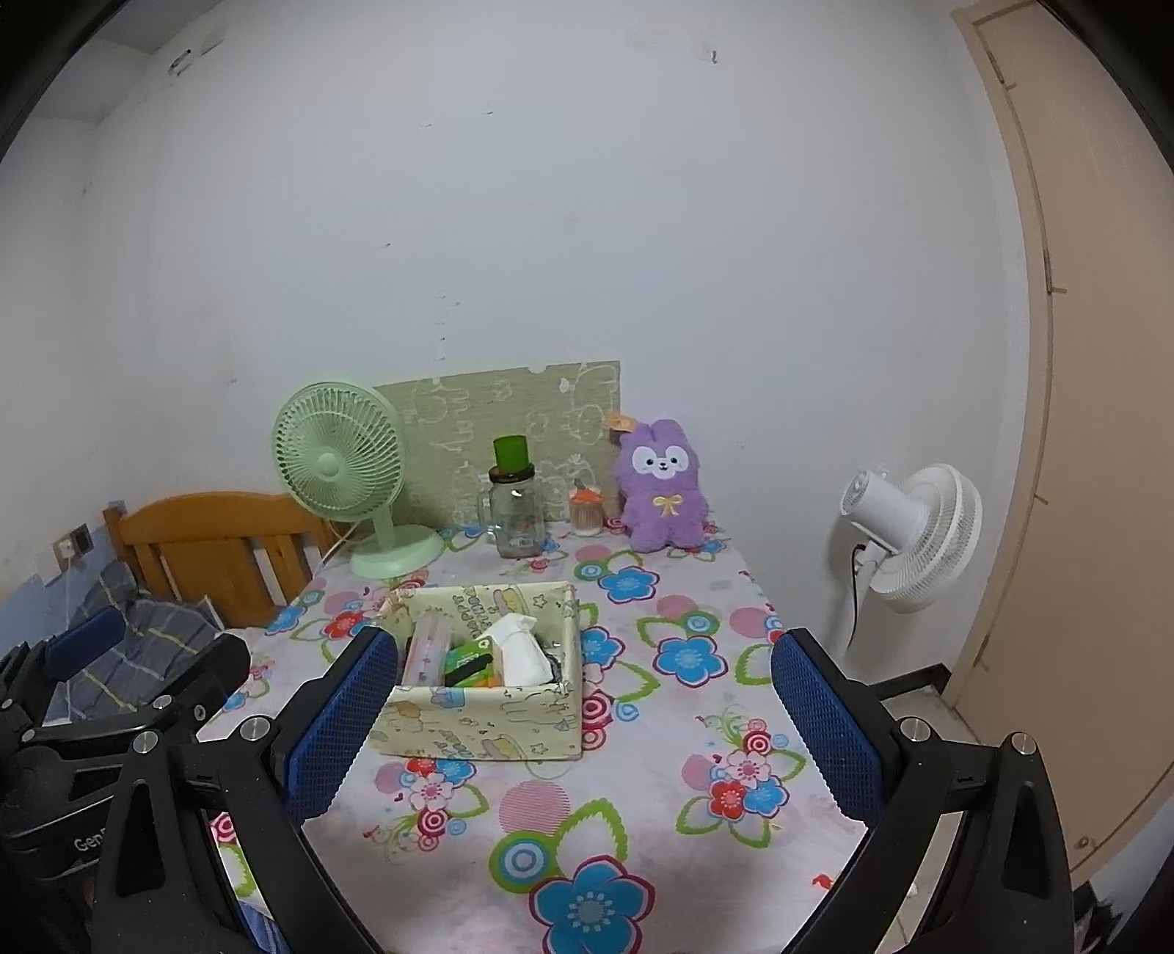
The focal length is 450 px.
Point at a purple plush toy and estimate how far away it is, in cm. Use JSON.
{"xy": [666, 508], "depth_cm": 69.3}
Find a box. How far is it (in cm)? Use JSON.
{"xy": [532, 723], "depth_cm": 33.1}
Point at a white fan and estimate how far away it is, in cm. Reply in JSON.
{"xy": [923, 525], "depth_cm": 64.0}
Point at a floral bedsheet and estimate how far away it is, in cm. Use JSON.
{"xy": [695, 829], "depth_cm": 27.6}
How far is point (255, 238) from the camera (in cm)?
61.4
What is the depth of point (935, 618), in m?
0.998
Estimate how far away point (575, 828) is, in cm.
28.8
